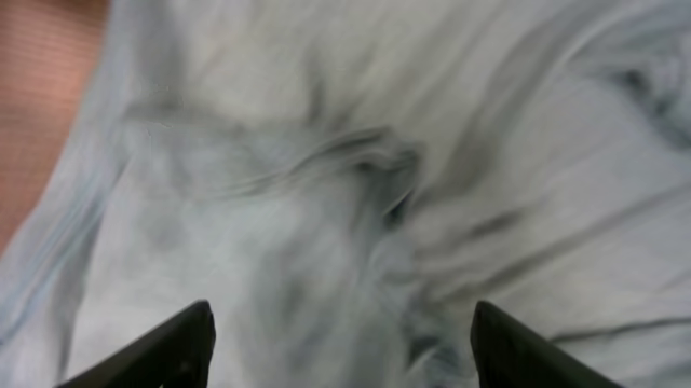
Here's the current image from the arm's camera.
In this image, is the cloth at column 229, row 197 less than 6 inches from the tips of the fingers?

Yep

